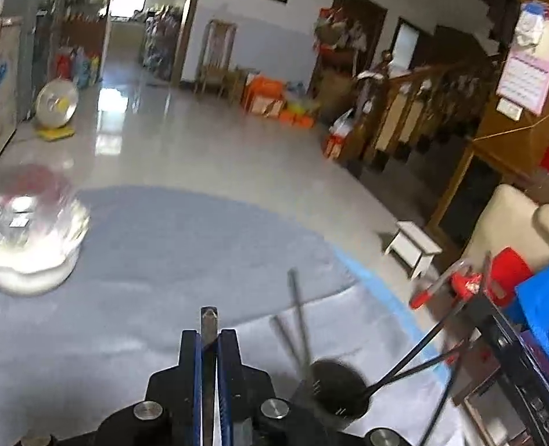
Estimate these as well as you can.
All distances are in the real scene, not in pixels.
The estimated distance from the point at (481,434) to the point at (107,124) is 3.18 meters.
The point at (394,81) appears at a camera distance of 2.90 meters.
The estimated depth of the point at (190,355) from the camera is 0.10 meters.
Looking through the camera, the point at (481,434) is about 1.07 meters away.
